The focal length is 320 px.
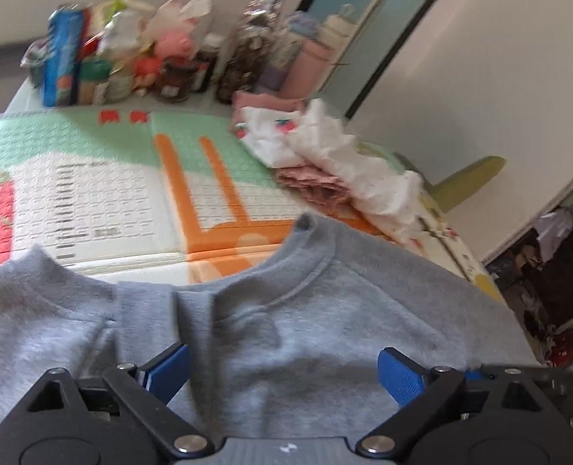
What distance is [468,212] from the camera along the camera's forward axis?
1.600 m

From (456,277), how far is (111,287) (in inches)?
19.45

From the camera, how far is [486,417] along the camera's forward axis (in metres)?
0.055

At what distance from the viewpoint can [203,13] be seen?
53.8 centimetres

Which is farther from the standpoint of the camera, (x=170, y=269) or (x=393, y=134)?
(x=393, y=134)

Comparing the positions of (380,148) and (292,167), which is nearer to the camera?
(292,167)

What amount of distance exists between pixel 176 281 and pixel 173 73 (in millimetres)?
390

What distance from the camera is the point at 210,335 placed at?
0.222 meters

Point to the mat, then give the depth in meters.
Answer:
[92, 174], 0.326 meters

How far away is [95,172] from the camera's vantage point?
0.330m

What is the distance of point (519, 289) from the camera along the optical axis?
2.547m

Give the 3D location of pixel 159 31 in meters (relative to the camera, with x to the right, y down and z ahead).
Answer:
(-0.247, -0.406, 0.507)

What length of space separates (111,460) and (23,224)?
0.315 m

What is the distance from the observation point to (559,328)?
2.417 metres

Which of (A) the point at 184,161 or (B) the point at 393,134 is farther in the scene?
(B) the point at 393,134

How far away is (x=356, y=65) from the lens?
1826mm

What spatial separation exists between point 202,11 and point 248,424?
71.0 centimetres

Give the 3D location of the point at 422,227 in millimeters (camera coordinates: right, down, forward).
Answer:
(265, -15, 588)
